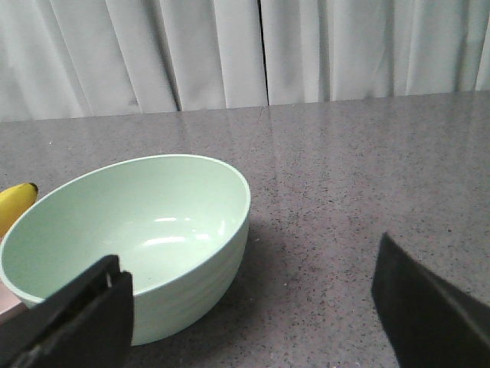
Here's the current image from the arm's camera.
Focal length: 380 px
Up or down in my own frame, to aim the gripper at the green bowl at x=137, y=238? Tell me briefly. Shift down.
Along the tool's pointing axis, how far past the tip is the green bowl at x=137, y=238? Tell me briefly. Something like 24.9 centimetres.
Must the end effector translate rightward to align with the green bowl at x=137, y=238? No.
